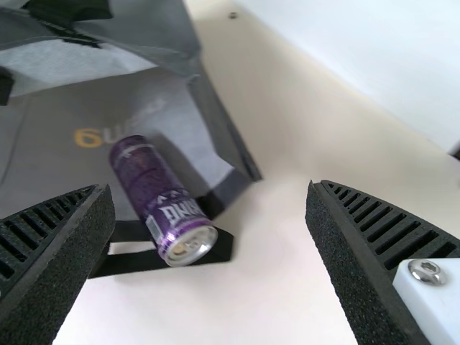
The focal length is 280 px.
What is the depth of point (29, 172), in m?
0.312
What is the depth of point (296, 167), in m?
0.350
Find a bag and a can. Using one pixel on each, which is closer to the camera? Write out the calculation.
Bag: at (98, 72), depth ≈ 21.5 cm
Can: at (184, 235), depth ≈ 26.4 cm
Comparison: 21.5 < 26.4
Closer: bag
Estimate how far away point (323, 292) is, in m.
0.287
